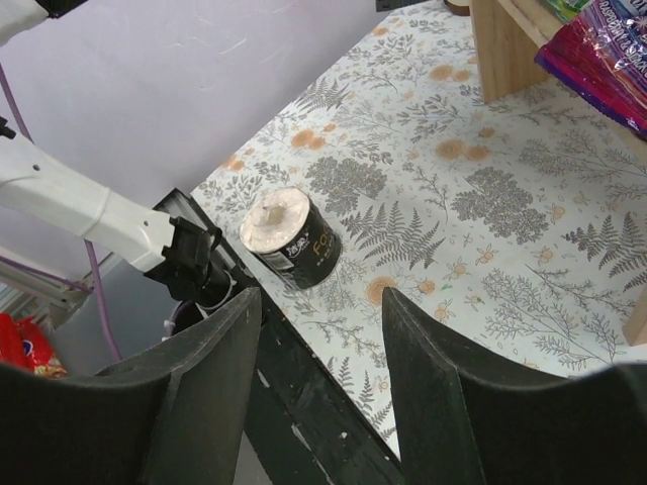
<question>From the image, estimate how long the black-wrapped roll really is. In centimetres, please. Round it. Format: JSON</question>
<answer>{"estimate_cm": 14}</answer>
<question>Report the depth value at the black-wrapped roll. In centimetres, please. Round it. Format: JSON</question>
<answer>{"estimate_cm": 47}</answer>
<question>For this image, determine the depth of the red packet located at (41, 356). In centimetres, please. Round it. Format: JSON</question>
<answer>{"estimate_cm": 67}</answer>
<question>Quick check: the black-wrapped roll wider than 20 centimetres? Format: JSON</question>
<answer>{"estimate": false}</answer>
